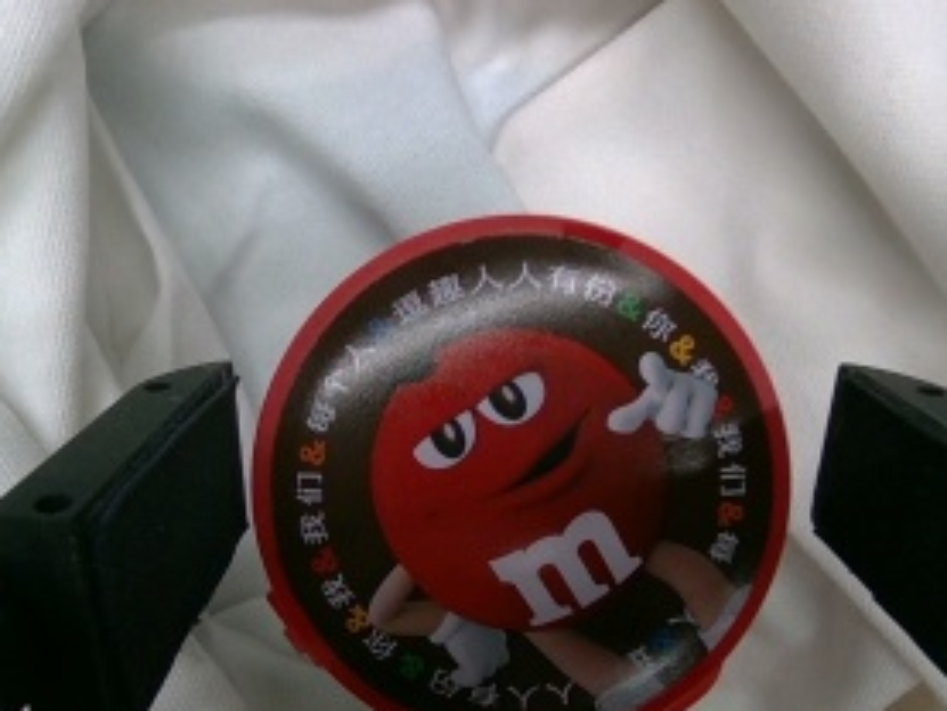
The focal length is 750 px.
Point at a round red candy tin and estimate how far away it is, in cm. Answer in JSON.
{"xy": [521, 521], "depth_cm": 8.5}
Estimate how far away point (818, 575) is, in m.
0.148
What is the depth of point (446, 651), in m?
0.087
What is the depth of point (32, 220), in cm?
11.7
